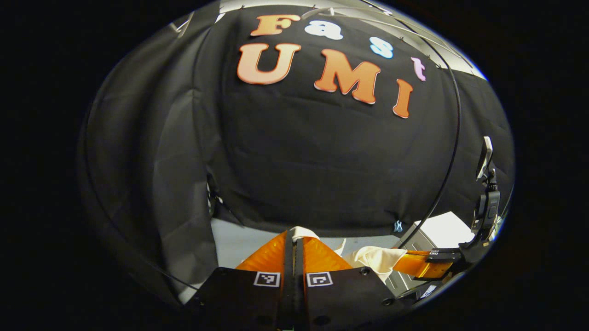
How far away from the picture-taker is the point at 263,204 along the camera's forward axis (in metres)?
0.919

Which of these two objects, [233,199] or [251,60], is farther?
[233,199]

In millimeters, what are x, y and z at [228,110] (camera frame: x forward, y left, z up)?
(641, 329, 330)

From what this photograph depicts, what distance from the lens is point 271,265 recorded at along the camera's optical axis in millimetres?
80

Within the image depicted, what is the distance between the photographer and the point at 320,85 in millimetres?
588

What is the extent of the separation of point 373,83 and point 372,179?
2.159 feet

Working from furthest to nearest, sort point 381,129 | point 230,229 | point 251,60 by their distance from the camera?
point 230,229, point 381,129, point 251,60

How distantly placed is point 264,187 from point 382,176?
0.748 meters

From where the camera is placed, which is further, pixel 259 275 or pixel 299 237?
pixel 299 237

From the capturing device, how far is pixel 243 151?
2.452 ft

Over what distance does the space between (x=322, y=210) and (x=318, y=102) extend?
30.06 inches

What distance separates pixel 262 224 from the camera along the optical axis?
0.950 metres

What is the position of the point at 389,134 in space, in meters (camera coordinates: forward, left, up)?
(0.710, -0.561, 0.217)

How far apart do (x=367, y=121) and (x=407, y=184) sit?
1.996 ft

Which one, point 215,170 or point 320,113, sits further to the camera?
point 215,170

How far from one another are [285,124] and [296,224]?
2.518 feet

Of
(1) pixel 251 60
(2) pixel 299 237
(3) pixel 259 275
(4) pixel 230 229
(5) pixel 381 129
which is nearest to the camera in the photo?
(3) pixel 259 275

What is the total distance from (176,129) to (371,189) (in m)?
1.190

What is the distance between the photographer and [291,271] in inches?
2.87

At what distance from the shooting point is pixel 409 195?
852 mm

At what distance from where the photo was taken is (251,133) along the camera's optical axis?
2.290 feet

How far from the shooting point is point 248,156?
2.503ft

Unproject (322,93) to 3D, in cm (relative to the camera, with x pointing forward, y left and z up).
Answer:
(60.9, -13.5, 40.3)
